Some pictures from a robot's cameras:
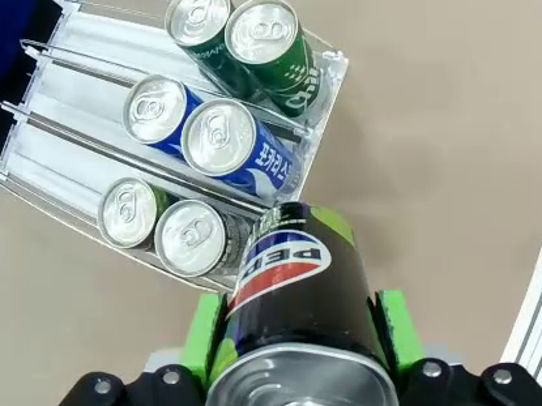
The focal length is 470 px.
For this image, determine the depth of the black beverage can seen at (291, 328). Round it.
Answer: Estimated at 5 inches.
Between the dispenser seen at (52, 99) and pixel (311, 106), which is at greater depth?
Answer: the dispenser seen at (52, 99)
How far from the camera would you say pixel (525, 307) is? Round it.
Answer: Looks like 19 inches.
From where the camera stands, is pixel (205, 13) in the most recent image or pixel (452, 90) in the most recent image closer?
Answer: Should be pixel (205, 13) in the most recent image.
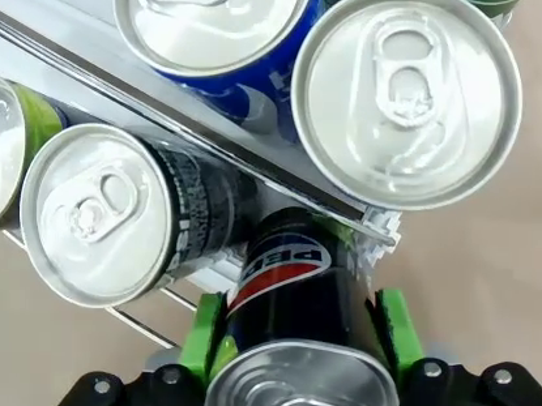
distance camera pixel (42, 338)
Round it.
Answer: I'd estimate 11 inches.
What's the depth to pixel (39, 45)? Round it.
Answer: The camera is 10 inches from pixel (39, 45).
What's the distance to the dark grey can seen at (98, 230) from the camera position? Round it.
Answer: That's 5 inches.
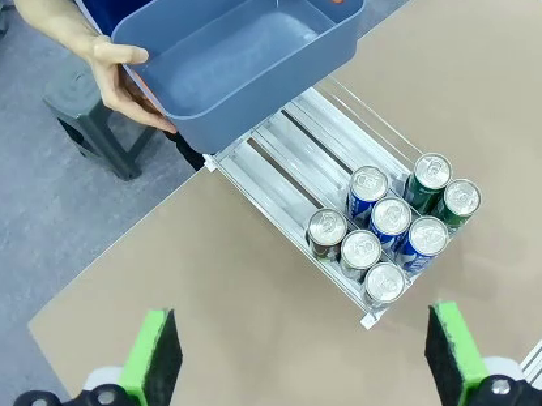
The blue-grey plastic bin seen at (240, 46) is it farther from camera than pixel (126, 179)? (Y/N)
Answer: N
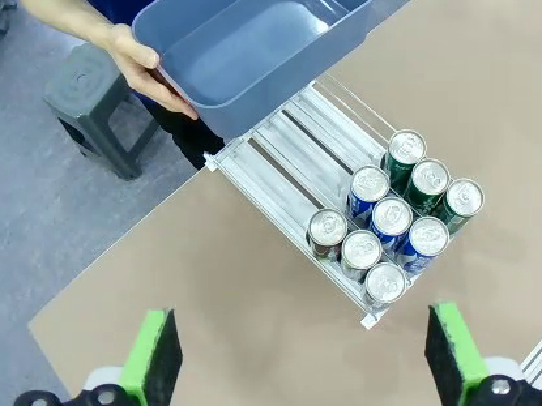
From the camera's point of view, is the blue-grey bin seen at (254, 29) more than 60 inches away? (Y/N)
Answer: N
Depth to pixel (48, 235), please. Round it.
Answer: Roughly 69 inches.
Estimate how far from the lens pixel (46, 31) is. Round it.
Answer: 84 inches from the camera.
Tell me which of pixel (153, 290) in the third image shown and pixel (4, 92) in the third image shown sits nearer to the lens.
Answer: Looks like pixel (153, 290) in the third image shown.
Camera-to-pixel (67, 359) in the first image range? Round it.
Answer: Looks like 19 inches.
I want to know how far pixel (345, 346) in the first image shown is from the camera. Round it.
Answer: Approximately 4 inches.
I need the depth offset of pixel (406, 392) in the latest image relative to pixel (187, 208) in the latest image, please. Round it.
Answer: Roughly -5 inches.
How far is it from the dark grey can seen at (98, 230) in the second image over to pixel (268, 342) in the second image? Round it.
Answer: I get 2 inches.
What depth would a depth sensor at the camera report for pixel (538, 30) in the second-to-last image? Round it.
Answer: 32 inches or so.
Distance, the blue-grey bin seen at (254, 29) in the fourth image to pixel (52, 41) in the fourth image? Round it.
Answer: Roughly 75 inches.
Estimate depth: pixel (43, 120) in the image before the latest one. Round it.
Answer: Somewhere near 76 inches.
